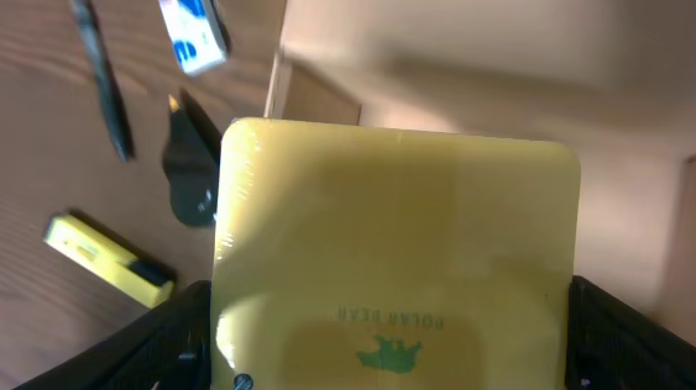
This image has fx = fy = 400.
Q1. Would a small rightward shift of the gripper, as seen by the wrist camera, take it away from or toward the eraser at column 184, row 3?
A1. away from

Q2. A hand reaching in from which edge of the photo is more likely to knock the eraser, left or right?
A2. left

